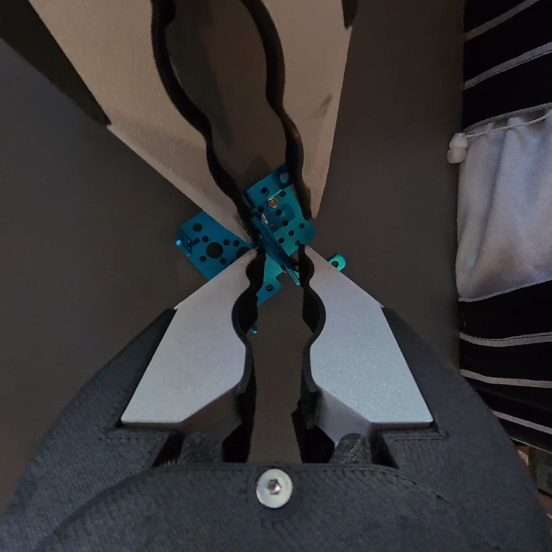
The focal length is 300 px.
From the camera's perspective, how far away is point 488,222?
0.660 ft

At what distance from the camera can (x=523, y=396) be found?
0.688 feet

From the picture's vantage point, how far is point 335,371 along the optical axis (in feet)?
0.24

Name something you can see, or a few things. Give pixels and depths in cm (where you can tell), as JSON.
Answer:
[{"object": "dark table", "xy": [40, 268], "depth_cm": 12.7}, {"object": "white cord stopper", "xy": [455, 147]}]

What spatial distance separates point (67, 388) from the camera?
5.35 inches

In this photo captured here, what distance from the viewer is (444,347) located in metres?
0.25

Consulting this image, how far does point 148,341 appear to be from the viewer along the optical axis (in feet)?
0.28

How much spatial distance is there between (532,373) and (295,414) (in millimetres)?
158

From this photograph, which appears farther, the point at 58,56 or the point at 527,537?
the point at 58,56

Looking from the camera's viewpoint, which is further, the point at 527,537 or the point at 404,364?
the point at 404,364

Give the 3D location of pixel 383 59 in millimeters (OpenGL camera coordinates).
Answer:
(68, 134, -187)

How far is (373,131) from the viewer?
0.19 metres

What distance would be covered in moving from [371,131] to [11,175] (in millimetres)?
184

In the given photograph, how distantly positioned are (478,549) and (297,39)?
0.11m

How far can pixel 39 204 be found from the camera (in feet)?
0.41

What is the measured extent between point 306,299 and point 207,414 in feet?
0.17

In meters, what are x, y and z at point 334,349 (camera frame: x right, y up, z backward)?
(0.016, -0.020, -0.080)
